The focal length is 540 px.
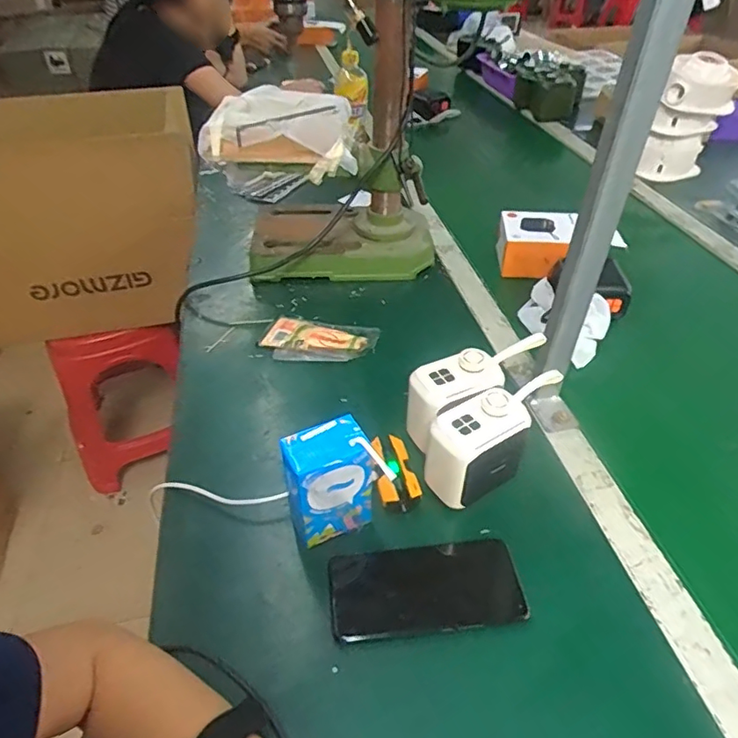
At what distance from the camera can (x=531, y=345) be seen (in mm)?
552

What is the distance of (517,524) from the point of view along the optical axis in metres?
0.50

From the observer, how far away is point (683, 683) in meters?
0.40

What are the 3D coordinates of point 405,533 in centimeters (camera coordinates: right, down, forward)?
(3.3, 15.1, 50.0)

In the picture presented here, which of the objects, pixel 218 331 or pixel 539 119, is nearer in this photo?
pixel 218 331

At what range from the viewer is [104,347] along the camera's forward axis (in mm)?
1335

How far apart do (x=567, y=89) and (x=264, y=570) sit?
4.554 ft

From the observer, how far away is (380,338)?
71.0 cm

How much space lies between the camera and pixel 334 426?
0.45m

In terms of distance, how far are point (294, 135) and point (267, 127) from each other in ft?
0.13

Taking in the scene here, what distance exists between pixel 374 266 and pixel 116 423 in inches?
54.77

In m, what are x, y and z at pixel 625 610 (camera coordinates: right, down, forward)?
(0.212, 0.199, 0.448)

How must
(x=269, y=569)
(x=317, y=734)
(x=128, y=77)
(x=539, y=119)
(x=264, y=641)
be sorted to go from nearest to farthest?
1. (x=317, y=734)
2. (x=264, y=641)
3. (x=269, y=569)
4. (x=539, y=119)
5. (x=128, y=77)

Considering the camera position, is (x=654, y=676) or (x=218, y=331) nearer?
(x=654, y=676)

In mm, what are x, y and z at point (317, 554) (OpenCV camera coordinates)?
(-46, 165, 483)

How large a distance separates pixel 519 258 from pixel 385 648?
1.972 ft

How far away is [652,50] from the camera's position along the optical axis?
1.269 ft

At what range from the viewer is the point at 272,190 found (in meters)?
1.10

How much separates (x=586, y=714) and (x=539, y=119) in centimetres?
142.2

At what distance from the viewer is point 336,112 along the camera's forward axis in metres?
0.77

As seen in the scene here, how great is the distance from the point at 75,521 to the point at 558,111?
1.70m

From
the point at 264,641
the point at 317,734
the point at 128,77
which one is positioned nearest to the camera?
the point at 317,734

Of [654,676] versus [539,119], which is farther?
[539,119]
